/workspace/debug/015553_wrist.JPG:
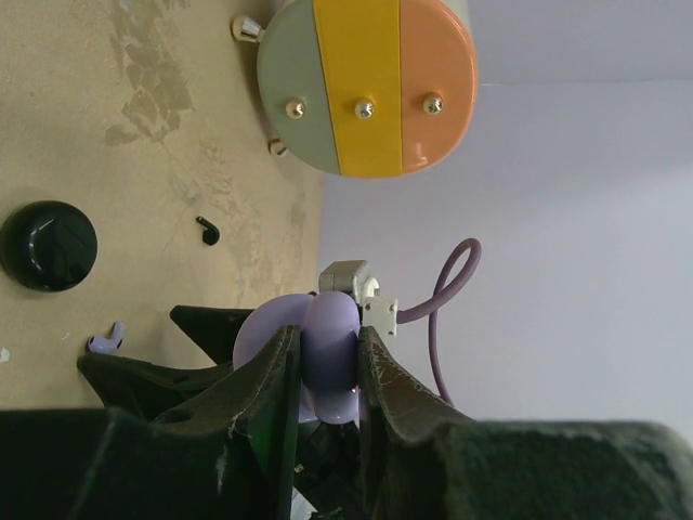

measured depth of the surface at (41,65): 225 mm
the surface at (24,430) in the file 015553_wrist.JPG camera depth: 33 mm
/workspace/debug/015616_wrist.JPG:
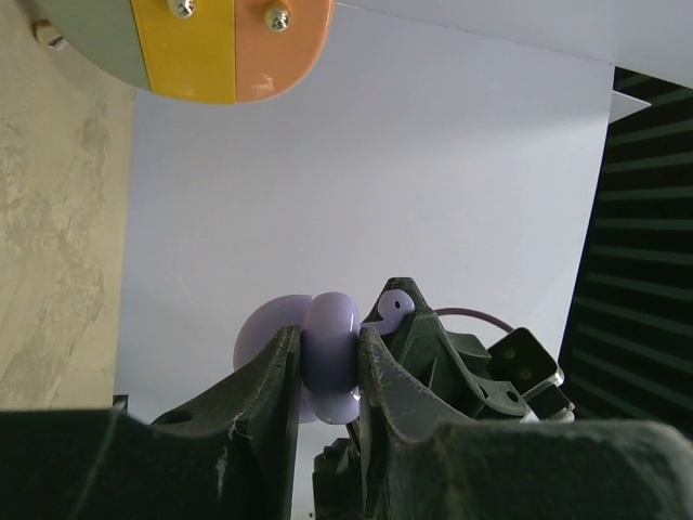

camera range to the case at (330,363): 138 mm
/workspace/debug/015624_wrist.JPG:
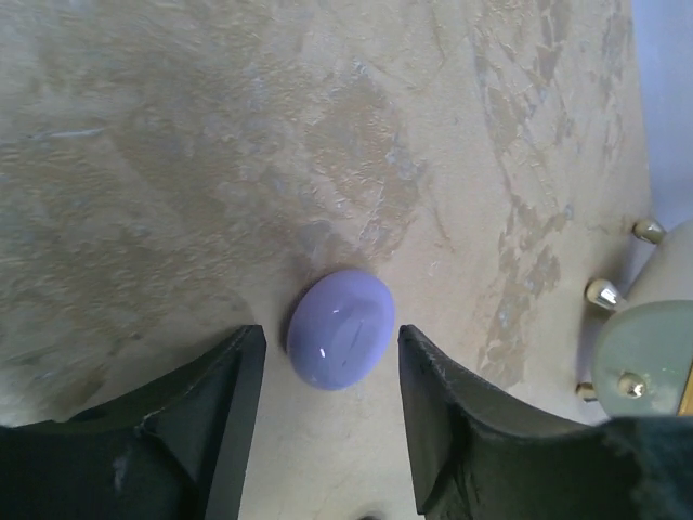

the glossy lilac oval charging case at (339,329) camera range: 153 mm
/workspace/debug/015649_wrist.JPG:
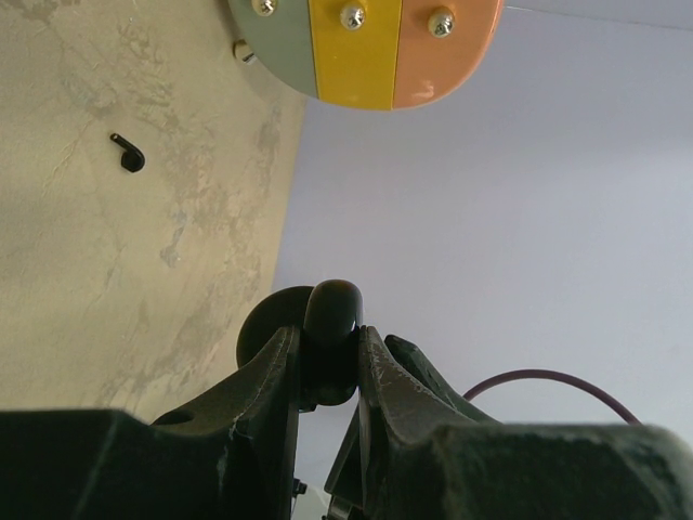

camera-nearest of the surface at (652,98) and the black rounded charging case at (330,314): the black rounded charging case at (330,314)
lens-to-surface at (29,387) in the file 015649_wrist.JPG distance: 272 mm
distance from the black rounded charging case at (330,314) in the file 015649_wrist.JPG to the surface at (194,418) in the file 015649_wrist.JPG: 73 mm
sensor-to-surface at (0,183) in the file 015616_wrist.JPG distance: 344 mm
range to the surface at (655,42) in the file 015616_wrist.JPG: 759 mm
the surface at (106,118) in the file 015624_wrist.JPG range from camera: 105 mm
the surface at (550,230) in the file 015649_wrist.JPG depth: 718 mm
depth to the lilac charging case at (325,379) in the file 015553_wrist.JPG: 138 mm
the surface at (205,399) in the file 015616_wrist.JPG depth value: 82 mm
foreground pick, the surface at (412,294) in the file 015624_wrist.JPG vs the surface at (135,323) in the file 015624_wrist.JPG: the surface at (135,323) in the file 015624_wrist.JPG
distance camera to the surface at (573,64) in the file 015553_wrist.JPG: 761 mm
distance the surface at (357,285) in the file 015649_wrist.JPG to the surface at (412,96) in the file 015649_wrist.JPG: 402 mm
